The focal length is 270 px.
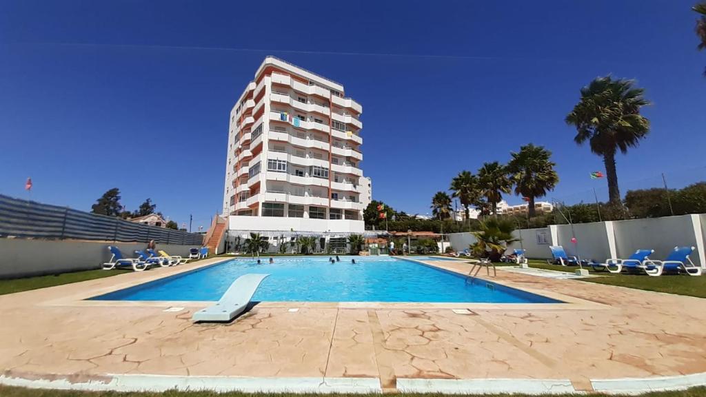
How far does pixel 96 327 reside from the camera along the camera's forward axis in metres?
3.96

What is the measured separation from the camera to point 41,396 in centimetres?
215

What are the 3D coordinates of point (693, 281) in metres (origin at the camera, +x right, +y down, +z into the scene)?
(10.47, 2.56, 8.27)

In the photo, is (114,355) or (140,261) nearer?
(114,355)

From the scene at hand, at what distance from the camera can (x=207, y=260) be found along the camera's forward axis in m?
17.9

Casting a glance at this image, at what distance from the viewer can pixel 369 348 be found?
3.22m

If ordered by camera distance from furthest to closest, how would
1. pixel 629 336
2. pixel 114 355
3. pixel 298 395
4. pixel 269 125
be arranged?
pixel 269 125 > pixel 629 336 > pixel 114 355 > pixel 298 395

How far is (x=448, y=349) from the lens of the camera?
126 inches

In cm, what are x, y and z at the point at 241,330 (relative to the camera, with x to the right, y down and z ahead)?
(-160, 189, 386)

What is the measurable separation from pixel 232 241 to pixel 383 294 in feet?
80.5

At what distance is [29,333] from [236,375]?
3488 mm

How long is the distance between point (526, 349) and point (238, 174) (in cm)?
4226

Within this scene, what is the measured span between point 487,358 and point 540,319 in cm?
231

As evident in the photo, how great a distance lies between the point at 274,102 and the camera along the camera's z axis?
36.4 m

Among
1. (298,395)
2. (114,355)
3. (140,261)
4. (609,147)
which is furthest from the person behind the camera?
(609,147)

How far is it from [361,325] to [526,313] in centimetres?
315

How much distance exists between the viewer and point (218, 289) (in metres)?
9.95

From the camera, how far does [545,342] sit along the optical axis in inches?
136

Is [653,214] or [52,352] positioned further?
[653,214]

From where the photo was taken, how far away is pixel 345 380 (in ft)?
8.07

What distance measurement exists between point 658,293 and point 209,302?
10523mm

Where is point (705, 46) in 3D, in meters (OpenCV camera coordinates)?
(16.44, -7.09, 12.54)

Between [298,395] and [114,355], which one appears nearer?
[298,395]
